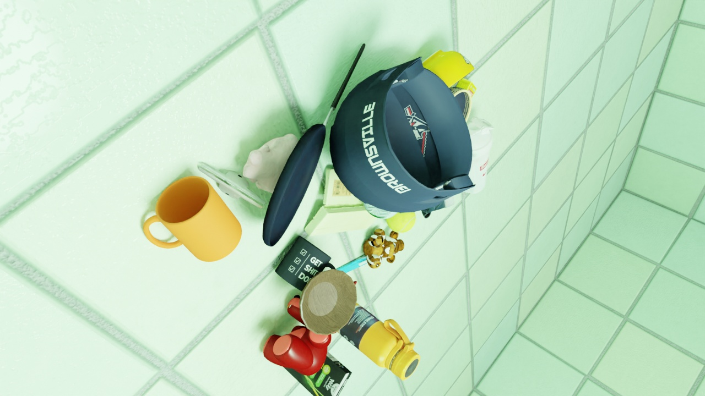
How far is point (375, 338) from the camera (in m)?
1.010
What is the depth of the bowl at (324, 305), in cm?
89.1
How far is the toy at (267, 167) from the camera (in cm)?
74.0
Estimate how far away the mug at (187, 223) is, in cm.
67.7
